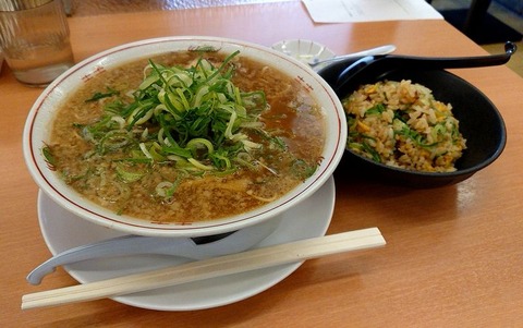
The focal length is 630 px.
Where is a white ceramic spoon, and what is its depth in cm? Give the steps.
Pixel: (159, 246)
Opposite edges: (28, 275), (275, 229)
Size in the image = sqrt((275 - 28)^2 + (275 - 229)^2) = 251 px
Real size ≈ 14.2 cm
Depth = focal length * real size / size in the image = 630 * 14.2 / 251 = 35.6 cm
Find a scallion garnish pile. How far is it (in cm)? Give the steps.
Pixel: (181, 121)
Opposite edges: (83, 130), (266, 106)
Size in the image = sqrt((266 - 83)^2 + (130 - 106)^2) = 185 px
Real size ≈ 11.8 cm
Depth = focal length * real size / size in the image = 630 * 11.8 / 185 = 40.2 cm
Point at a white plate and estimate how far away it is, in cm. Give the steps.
Pixel: (189, 292)
Opposite edges: (53, 253), (326, 231)
Size in the image = sqrt((326 - 53)^2 + (253 - 231)^2) = 274 px
Real size ≈ 16.2 cm
Depth = focal length * real size / size in the image = 630 * 16.2 / 274 = 37.2 cm
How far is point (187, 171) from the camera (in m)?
0.38
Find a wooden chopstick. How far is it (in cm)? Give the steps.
Pixel: (208, 267)
Opposite edges: (22, 303), (381, 238)
Size in the image = sqrt((381 - 22)^2 + (303 - 238)^2) = 365 px
Real size ≈ 20.9 cm
Depth = focal length * real size / size in the image = 630 * 20.9 / 365 = 36.1 cm
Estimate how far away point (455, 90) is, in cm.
48.7
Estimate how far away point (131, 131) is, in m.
0.40
